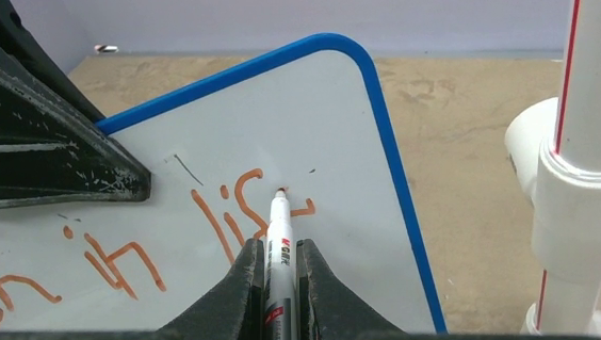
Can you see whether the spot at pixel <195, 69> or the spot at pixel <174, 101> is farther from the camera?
the spot at pixel <195, 69>
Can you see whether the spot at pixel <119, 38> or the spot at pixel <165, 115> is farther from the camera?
the spot at pixel <119, 38>
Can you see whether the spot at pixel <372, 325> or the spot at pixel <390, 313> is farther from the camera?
the spot at pixel <390, 313>
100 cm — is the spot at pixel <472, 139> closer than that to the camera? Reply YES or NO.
YES
